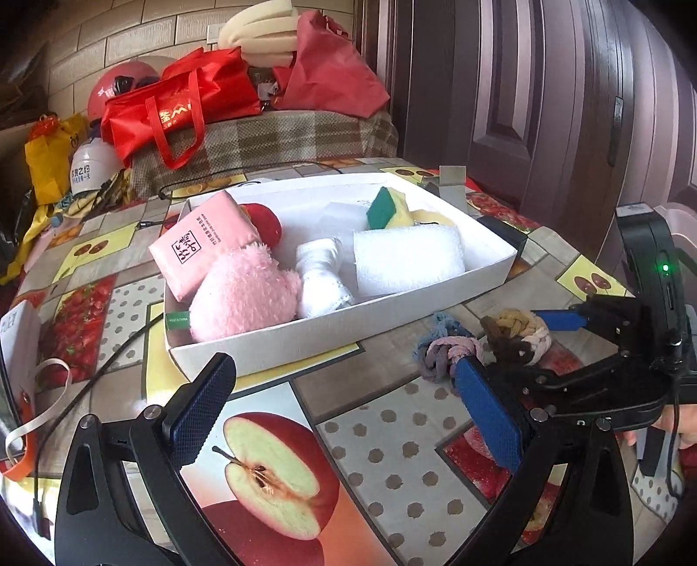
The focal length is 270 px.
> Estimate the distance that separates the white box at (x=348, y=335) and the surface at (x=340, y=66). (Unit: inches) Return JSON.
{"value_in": 26.8}
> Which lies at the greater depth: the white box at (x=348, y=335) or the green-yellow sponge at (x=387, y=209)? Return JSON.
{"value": "green-yellow sponge"}
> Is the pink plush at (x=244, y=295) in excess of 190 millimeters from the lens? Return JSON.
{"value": false}
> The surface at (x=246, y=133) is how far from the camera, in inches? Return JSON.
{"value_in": 21.3}
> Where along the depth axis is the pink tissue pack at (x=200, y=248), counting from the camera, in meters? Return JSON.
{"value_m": 0.155}
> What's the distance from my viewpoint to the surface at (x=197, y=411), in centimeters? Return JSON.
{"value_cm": 7.2}
